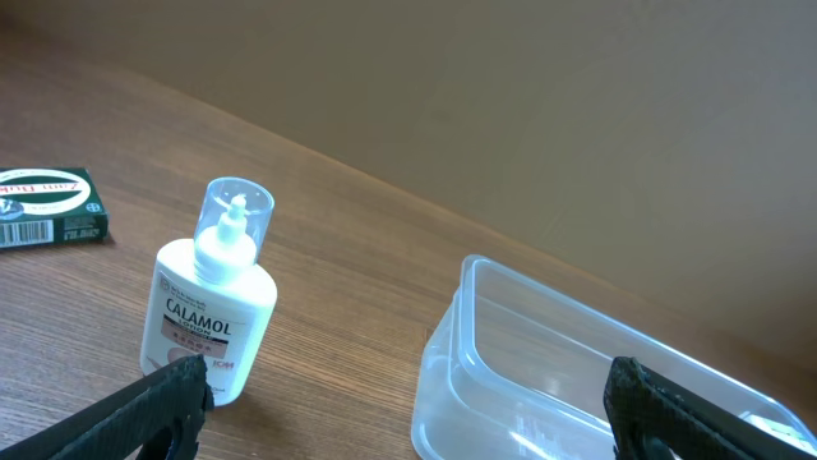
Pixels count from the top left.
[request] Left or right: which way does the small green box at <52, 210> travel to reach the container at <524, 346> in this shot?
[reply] right
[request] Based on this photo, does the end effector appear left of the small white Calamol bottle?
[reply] No
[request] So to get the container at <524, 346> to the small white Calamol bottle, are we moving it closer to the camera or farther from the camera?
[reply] closer
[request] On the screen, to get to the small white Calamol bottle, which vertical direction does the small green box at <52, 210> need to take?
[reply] down
